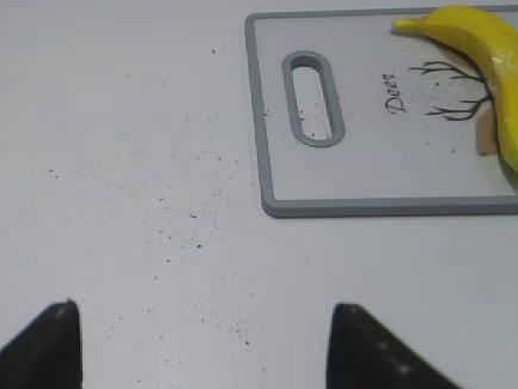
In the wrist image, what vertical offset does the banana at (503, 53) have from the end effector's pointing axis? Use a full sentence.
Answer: In the wrist view, the vertical jog that puts the tool tip in line with the banana at (503, 53) is 0.5 inches up.
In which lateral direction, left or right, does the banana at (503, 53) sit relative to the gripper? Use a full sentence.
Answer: To line up with the banana at (503, 53), the gripper must shift right.
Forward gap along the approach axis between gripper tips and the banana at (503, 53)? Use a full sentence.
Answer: The along-axis distance from the fingertips to the banana at (503, 53) works out to 14.0 inches.
